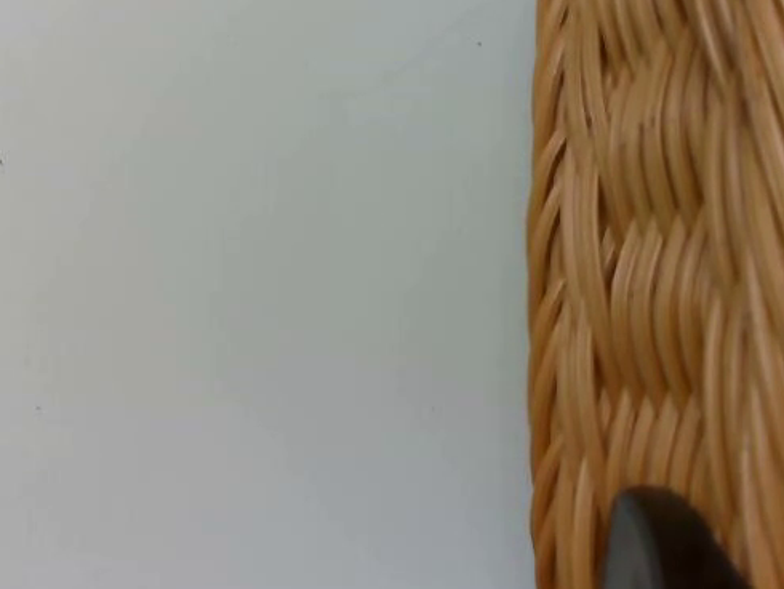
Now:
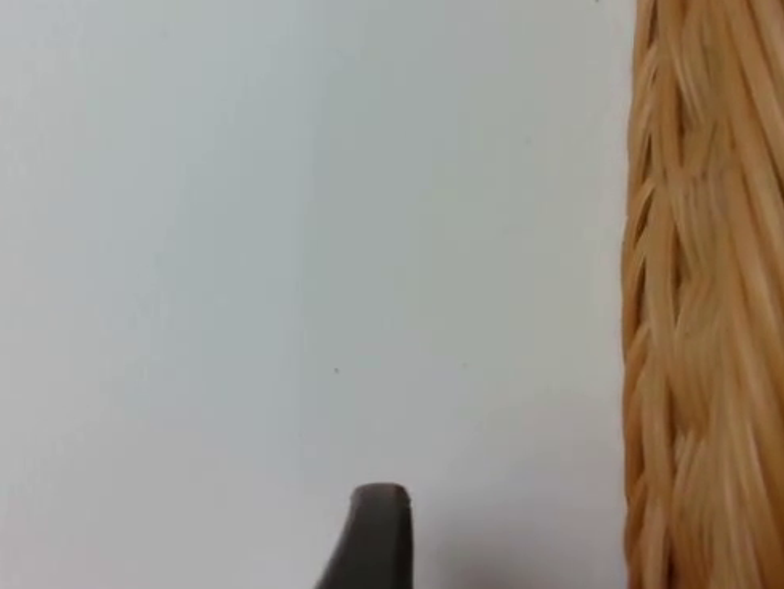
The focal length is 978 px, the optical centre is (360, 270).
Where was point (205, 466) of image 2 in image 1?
[146, 92]
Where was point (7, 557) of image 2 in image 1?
[32, 106]
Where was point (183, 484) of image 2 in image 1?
[132, 97]
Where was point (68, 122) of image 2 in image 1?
out of view
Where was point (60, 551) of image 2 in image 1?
[61, 112]
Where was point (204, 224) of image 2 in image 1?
out of view
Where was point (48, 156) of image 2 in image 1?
out of view
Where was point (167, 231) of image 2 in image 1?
out of view
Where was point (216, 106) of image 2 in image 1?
out of view
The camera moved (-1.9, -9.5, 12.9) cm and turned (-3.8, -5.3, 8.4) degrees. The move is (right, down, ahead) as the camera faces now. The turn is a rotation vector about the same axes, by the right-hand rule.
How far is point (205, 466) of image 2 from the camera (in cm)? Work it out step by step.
Match in image 1: (146, 92)
Lens distortion: small
Corrected for the turn = (146, 92) rotated by (3.8, 5.3, -8.4) degrees = (209, 55)
Shift in y = 55 - 466 = -411 px
Pixels from centre = 55 - 270 = -215 px
Depth = (focal length * move down - pixels from centre * move ahead) / shift = (978 * (-9.5) - (-215) * 12.9) / (-411) = (-9291 - (-2773.5)) / (-411) = -6517.5 / (-411) = 15.9 cm
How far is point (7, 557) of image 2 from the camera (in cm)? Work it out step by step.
Match in image 1: (32, 106)
Lens distortion: small
Corrected for the turn = (32, 106) rotated by (3.8, 5.3, -8.4) degrees = (102, 87)
Shift in y = 87 - 557 = -470 px
Pixels from centre = 87 - 270 = -183 px
Depth = (focal length * move down - pixels from centre * move ahead) / shift = (978 * (-9.5) - (-183) * 12.9) / (-470) = (-9291 - (-2360.7)) / (-470) = -6930.3 / (-470) = 14.7 cm
